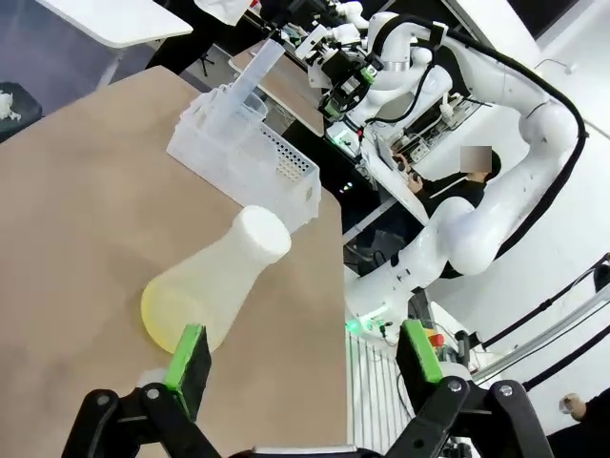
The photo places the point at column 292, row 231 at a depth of 24.2 inches.
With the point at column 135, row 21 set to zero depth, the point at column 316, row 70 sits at -6.4 inches.
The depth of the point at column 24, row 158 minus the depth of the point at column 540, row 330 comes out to -69.2 inches.
